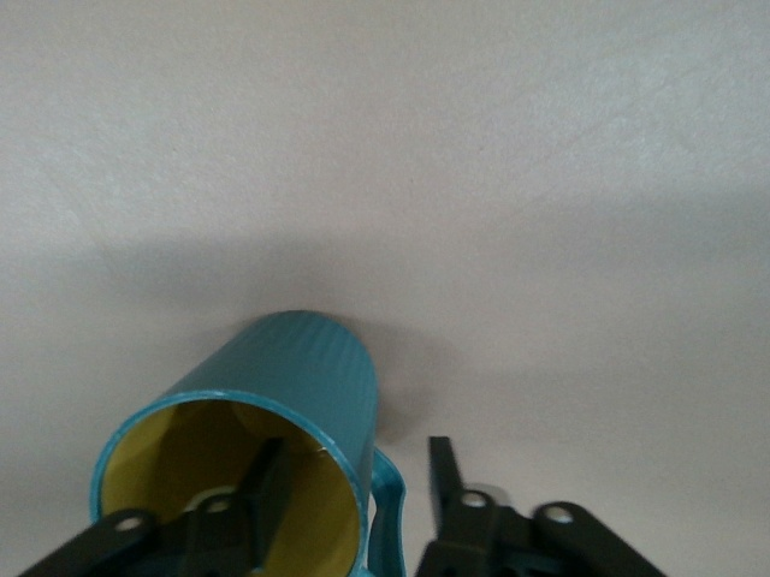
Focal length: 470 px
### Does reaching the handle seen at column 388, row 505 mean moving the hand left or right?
Right.

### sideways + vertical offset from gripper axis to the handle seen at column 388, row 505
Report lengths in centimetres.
Right by 1.1 centimetres, down by 4.0 centimetres.

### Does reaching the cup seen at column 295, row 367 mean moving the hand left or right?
Left.

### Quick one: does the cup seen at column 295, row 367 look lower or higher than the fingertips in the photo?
Higher.

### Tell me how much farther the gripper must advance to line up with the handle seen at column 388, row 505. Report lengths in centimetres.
3.7 centimetres.

